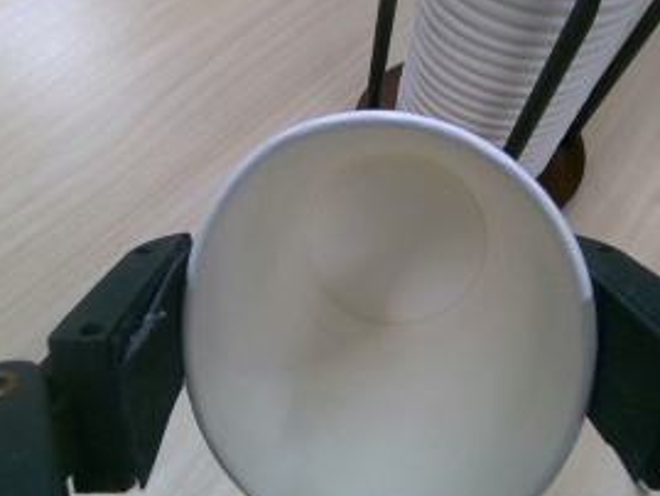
- Depth check: which is nearer the camera, the surface at column 489, row 214 or the surface at column 550, row 428?
- Looks like the surface at column 550, row 428.
- Depth check: which is nearer the camera, the surface at column 356, row 325 or the surface at column 504, row 205?
- Looks like the surface at column 504, row 205.
- Depth check: which is nearer the camera, the surface at column 521, row 354 or the surface at column 11, row 357?
- Looks like the surface at column 521, row 354.
